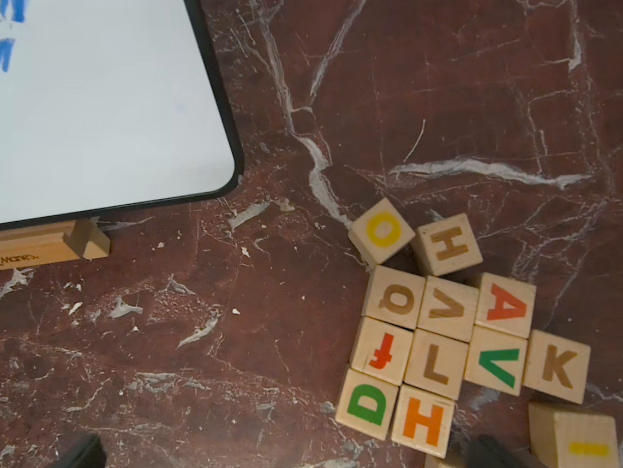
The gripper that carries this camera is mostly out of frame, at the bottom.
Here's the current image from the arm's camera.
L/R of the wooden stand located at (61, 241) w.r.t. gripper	Left
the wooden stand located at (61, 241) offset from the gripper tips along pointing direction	14 centimeters
